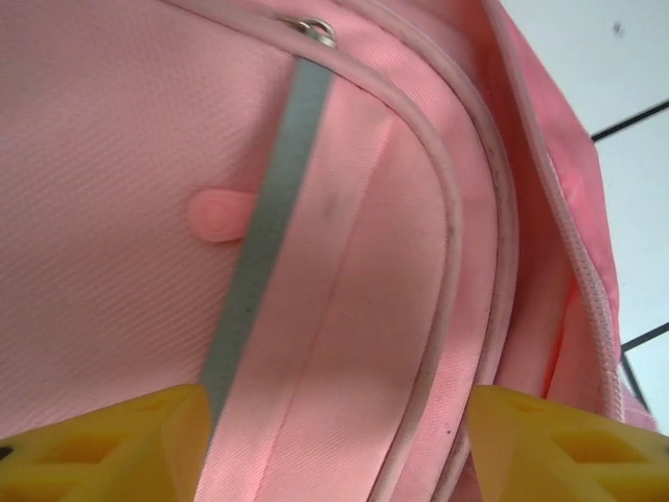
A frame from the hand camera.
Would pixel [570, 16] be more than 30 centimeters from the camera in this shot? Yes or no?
No
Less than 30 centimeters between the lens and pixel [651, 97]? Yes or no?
Yes
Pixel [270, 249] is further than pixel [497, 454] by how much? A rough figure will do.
Approx. 3 centimeters
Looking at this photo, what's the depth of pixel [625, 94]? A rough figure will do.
Approx. 20 centimeters
